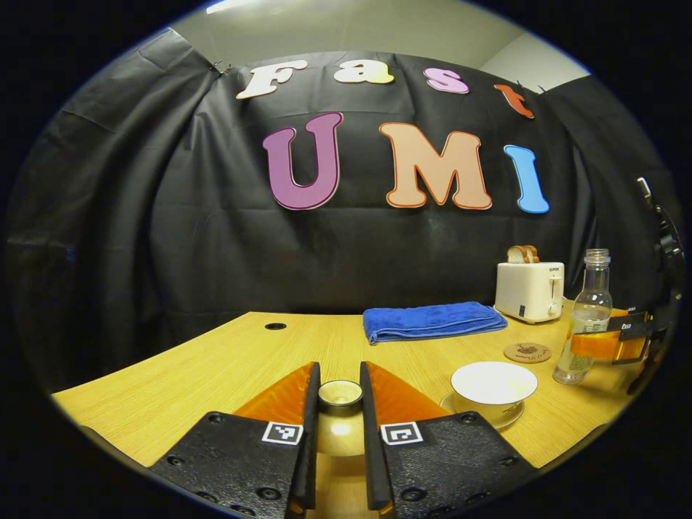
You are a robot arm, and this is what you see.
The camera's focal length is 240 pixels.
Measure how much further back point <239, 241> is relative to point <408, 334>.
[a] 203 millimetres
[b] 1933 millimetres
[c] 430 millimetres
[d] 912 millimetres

[a] 203 millimetres

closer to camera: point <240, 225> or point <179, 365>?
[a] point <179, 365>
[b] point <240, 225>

[a] point <179, 365>

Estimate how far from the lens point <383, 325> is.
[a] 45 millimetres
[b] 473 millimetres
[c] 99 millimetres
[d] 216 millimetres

[b] 473 millimetres

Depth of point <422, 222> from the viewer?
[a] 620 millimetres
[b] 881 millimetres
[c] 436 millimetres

[a] 620 millimetres

